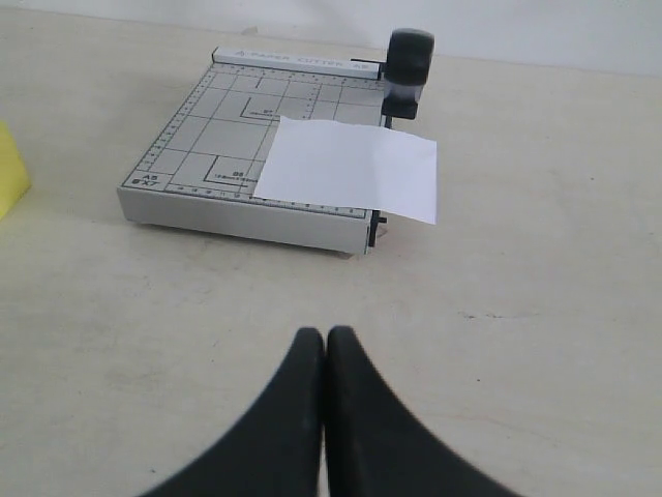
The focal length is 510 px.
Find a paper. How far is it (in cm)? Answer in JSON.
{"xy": [323, 163], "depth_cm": 38.4}
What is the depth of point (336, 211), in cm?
34.4
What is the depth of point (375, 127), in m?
0.421
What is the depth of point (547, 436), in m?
0.274
